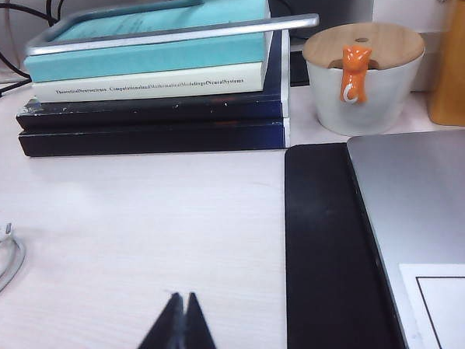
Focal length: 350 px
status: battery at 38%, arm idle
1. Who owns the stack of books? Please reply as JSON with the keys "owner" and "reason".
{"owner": null, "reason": "The photo can't show who the books belong to."}
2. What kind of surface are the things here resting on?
They are resting on a pale, whitish tabletop.
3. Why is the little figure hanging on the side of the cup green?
The little figure on the cup is actually orange, not green.
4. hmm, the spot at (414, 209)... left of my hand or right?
Right.
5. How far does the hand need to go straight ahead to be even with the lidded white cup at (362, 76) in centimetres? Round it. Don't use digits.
Twenty-three centimetres.
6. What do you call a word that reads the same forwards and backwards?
A palindrome
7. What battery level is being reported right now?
The reported battery level is 38%.
